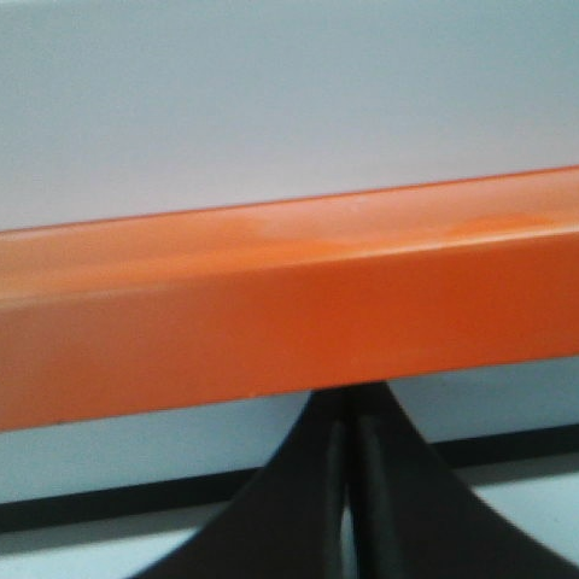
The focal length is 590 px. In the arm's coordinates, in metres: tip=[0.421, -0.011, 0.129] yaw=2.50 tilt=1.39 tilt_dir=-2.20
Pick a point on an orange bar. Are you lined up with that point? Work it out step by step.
Orange bar: at (123, 316)
Spot straight below the gripper: (349, 408)
Error right in the image ≈ -0.028 m
Error up in the image ≈ -0.023 m, ignoring height (the point only appears above the landing spot because of the viewpoint)
Image right, in the arm's axes = (cos(yaw), sin(yaw)) = (cos(2.50), sin(2.50)) = (-0.801, 0.598)
Image up, in the arm's axes = (-sin(yaw), cos(yaw)) = (-0.598, -0.801)
Move = error right · image right + error up · image up = -0.028 · (-0.801, 0.598) + (-0.023) · (-0.598, -0.801) = (0.036, 0.002) m
New position = tip + move = (0.421, -0.011) + (0.036, 0.002) = (0.457, -0.009) m
Distance to move = √(0.036² + 0.002²) = 0.036 m
Lined up (within 0.02 m)? 0.036 ≥ 0.02, so no
